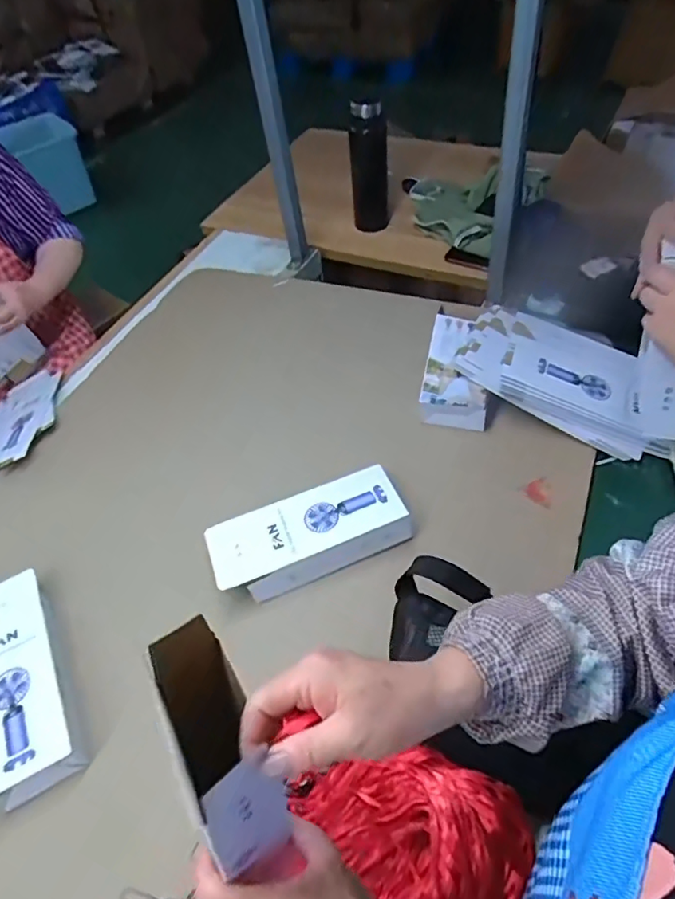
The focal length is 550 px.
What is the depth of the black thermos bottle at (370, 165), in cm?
120.0
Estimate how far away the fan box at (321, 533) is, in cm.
72.8
